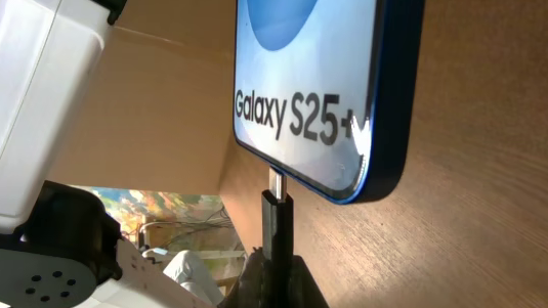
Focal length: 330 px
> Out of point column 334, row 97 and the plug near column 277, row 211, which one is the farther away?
the plug near column 277, row 211
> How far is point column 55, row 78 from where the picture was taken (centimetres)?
approx. 20.8 cm
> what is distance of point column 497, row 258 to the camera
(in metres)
approx. 0.269 m
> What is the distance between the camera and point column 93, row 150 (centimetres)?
approx. 82.1 cm
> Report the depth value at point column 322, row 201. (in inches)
approx. 19.8 in
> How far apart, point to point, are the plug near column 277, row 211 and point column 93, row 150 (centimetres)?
approx. 85.6 cm
